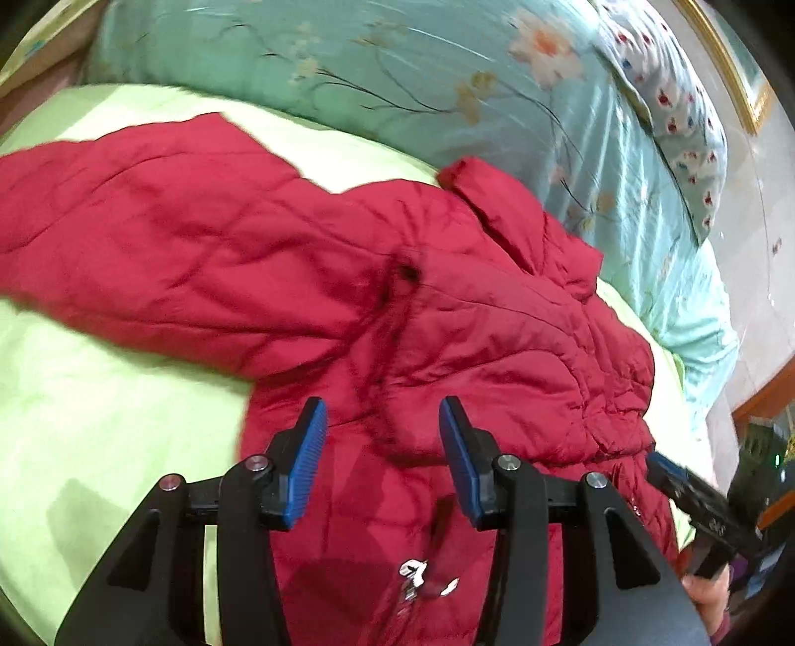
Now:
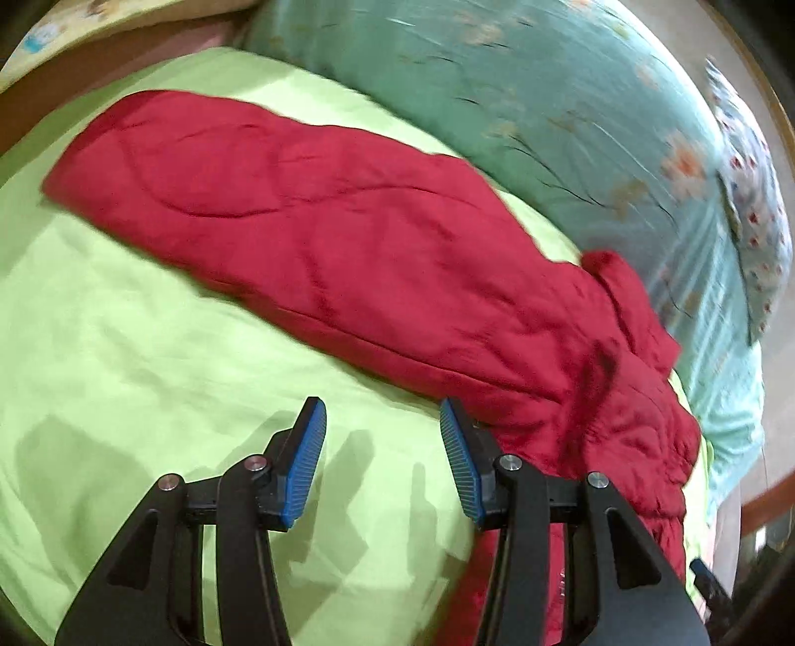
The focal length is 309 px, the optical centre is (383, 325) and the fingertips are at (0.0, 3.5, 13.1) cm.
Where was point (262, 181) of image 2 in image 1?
[44, 206]
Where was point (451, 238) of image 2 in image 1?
[159, 194]
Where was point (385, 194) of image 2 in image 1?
[118, 178]
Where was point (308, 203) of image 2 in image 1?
[69, 211]
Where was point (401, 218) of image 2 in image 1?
[124, 194]
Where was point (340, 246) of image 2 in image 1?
[81, 238]
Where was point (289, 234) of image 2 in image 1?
[53, 243]
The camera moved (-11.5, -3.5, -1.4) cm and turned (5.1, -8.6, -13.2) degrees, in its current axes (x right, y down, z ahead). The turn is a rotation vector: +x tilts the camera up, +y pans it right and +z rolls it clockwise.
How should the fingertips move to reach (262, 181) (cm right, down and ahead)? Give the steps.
Same point in image 1: (44, 206)
Lens distortion: too large to triangulate
Estimated depth: about 13.9 cm
Right of the camera: about -6.3 cm
Down from the camera: about -7.5 cm
From the fingertips = (right, down, depth) - fingertips = (-6.3, -7.5, 13.9) - (0.0, 3.5, 13.1) = (-6.3, -11.0, 0.8) cm
Between the fingers? no
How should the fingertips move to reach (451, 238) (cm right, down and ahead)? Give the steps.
Same point in image 1: (159, 194)
Lens distortion: too large to triangulate
Estimated depth: about 15.3 cm
Right of the camera: about 3.6 cm
Down from the camera: about -4.5 cm
From the fingertips = (right, down, depth) - fingertips = (3.6, -4.5, 15.3) - (0.0, 3.5, 13.1) = (3.6, -8.0, 2.2) cm
Between the fingers? no
